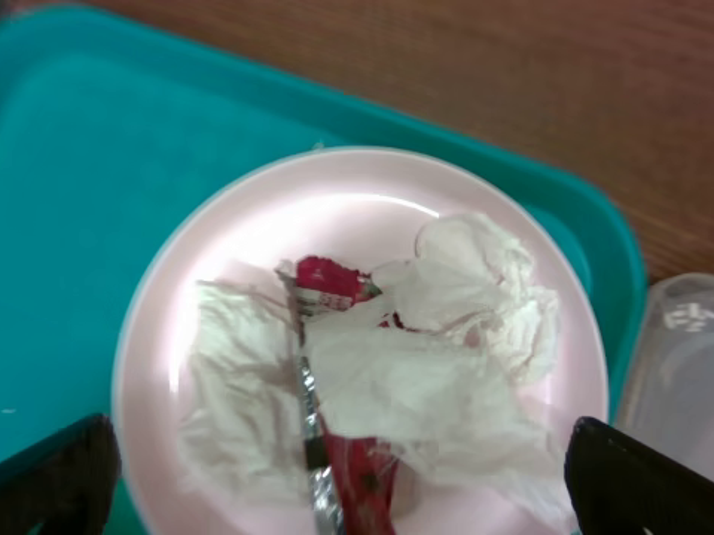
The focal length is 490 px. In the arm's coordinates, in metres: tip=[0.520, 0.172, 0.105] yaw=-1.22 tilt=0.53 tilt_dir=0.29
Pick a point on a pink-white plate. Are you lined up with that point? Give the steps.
Pink-white plate: pixel (341, 202)
Spot straight below the gripper: (333, 394)
Gap right in the image ≈ 0.003 m
Gap up in the image ≈ 0.068 m
Image right, in the arm's axes = (cos(yaw), sin(yaw)) = (cos(-1.22), sin(-1.22)) = (0.344, -0.939)
Image up, in the arm's axes = (-sin(yaw), cos(yaw)) = (0.939, 0.344)
Move = gap right × image right + gap up × image up = 0.003 × (0.344, -0.939) + 0.068 × (0.939, 0.344) = (0.065, 0.021) m
New position = tip + move = (0.520, 0.172) + (0.065, 0.021) = (0.585, 0.193) m
Length of the move = √(0.065² + 0.021²) = 0.068 m
Lined up (within 0.02 m)? 0.068 ≥ 0.02, so no
